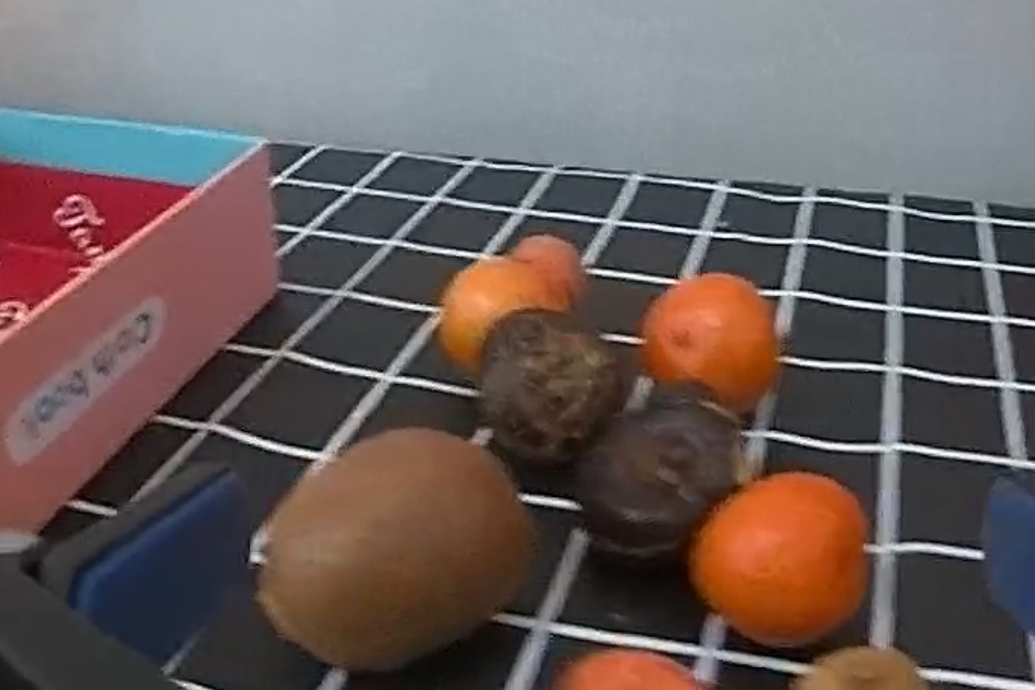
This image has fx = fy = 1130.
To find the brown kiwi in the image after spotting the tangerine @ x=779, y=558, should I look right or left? left
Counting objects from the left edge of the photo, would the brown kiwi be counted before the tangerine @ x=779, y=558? yes
